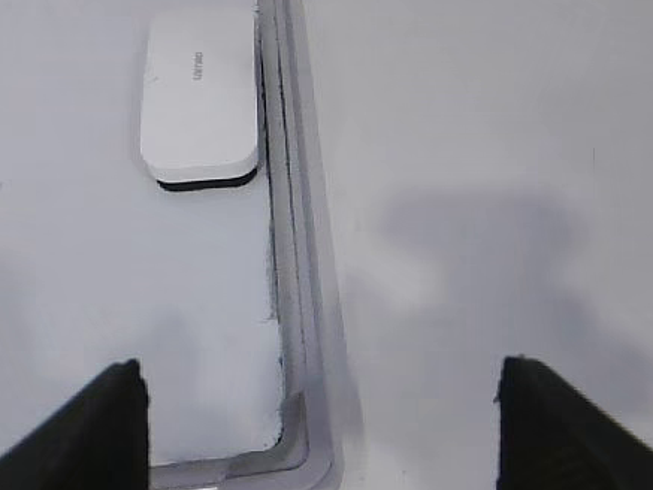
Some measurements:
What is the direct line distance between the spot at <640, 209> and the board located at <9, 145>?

I'd say 0.347 m.

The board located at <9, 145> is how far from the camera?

Somewhere near 0.420 m.

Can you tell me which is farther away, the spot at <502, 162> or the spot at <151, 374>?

The spot at <502, 162> is the more distant one.

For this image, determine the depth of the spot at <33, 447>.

I'd say 0.088 m.

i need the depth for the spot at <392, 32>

Depth: 0.474 m.

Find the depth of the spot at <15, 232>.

0.382 m or so.

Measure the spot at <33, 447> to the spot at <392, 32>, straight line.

Close to 0.426 m.

